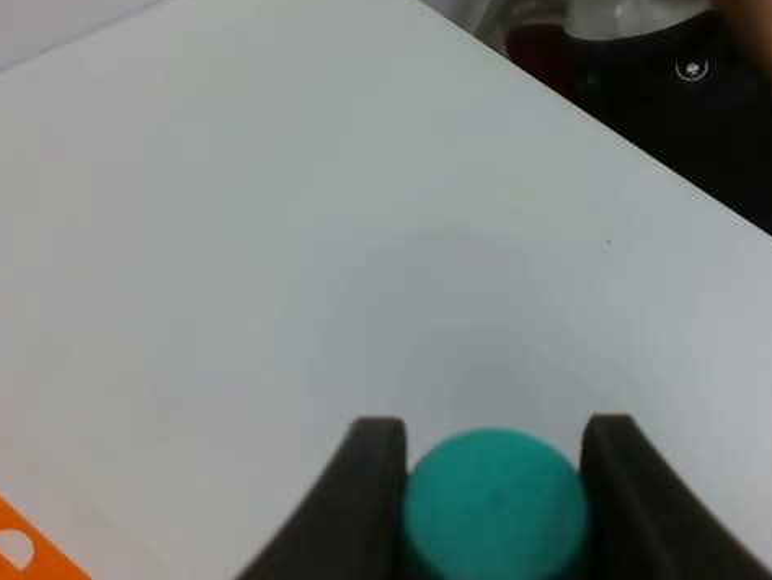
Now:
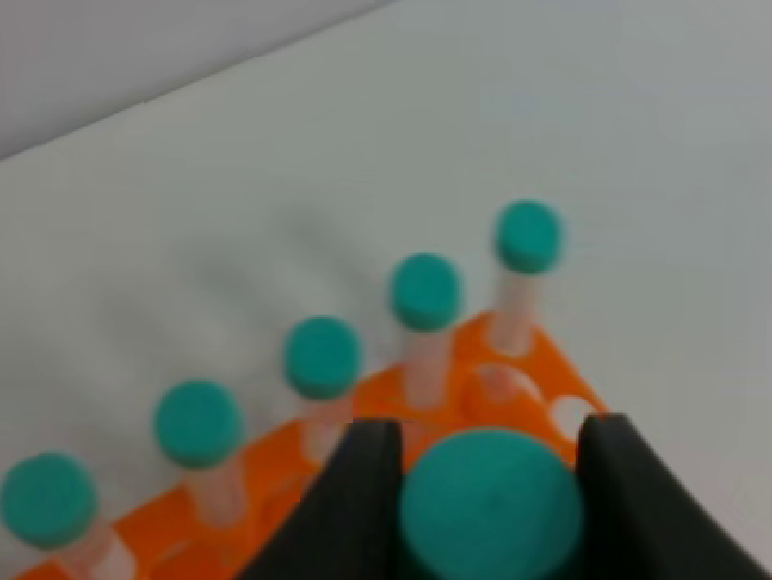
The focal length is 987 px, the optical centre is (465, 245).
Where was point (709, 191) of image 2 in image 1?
[214, 283]
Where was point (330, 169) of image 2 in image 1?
out of view
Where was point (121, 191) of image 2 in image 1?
out of view
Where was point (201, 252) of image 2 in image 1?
out of view
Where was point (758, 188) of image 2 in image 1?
[260, 275]
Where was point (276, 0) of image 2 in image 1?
out of view
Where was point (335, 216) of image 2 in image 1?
out of view
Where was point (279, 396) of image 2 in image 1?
out of view
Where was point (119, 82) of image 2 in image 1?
out of view
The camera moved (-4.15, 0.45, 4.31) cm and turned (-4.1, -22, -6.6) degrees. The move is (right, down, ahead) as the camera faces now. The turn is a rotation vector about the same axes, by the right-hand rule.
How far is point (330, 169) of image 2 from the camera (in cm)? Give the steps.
Match in image 1: out of view, so can't triangulate
Depth: about 43.0 cm
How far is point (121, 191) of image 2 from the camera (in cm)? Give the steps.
Match in image 1: out of view, so can't triangulate
Depth: about 41.4 cm
